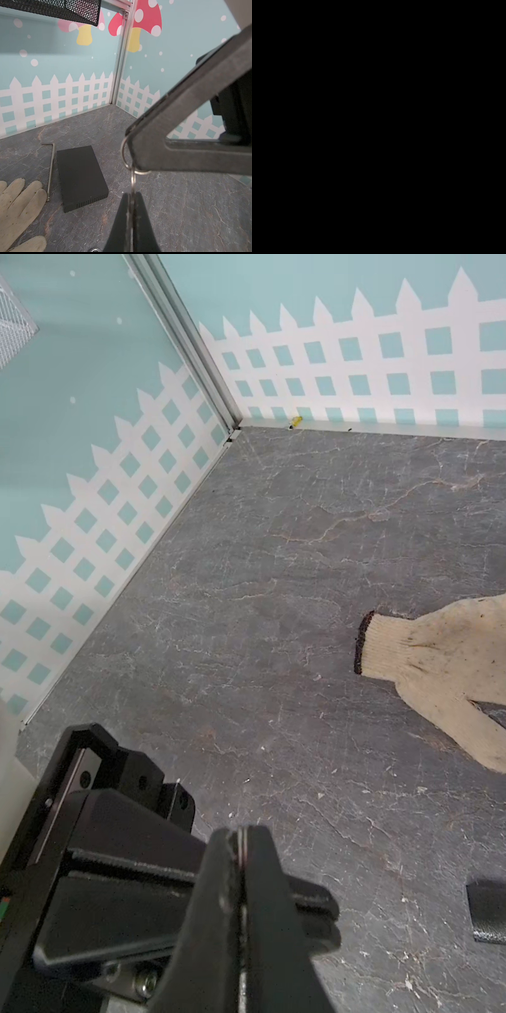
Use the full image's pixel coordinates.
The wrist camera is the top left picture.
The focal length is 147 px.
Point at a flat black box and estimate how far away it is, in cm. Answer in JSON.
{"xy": [80, 175], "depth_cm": 36.9}
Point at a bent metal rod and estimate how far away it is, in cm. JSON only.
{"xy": [51, 168], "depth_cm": 38.9}
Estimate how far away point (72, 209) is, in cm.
32.4
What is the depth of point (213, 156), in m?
0.061
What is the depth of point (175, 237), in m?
0.330
